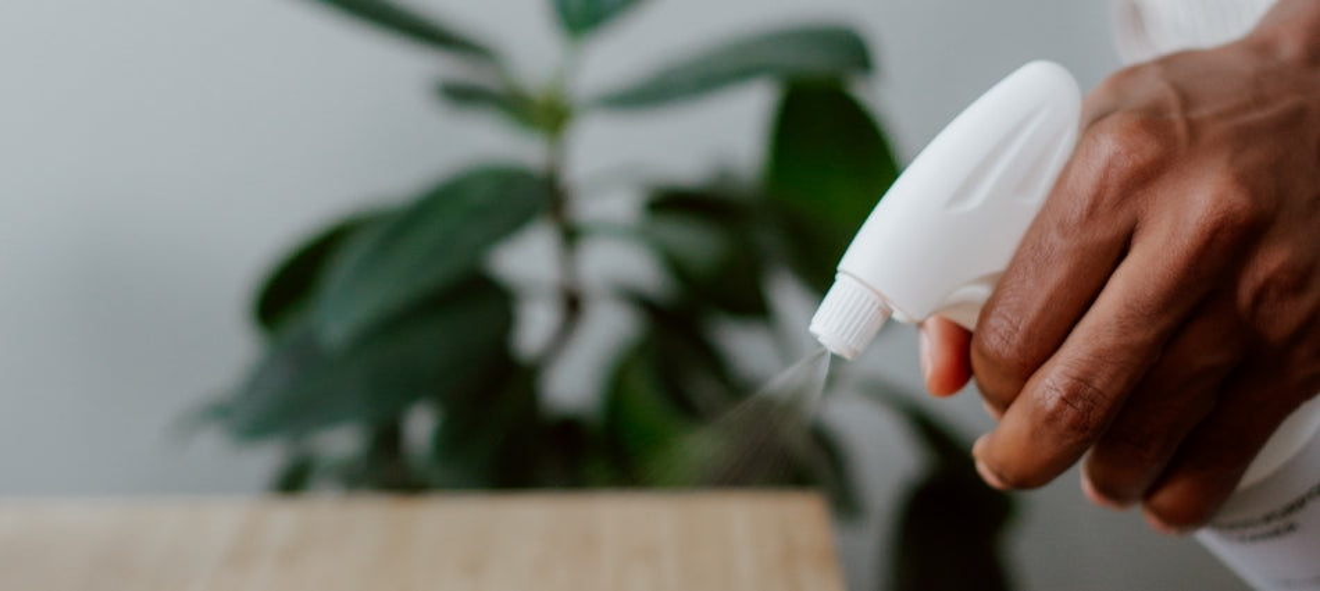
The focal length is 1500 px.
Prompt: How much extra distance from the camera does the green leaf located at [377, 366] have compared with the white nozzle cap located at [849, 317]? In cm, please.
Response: 26.1

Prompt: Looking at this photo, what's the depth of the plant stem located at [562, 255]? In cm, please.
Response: 70.4

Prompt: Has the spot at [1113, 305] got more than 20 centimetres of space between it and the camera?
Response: Yep

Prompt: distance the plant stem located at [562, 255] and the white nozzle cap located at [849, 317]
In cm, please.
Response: 36.1

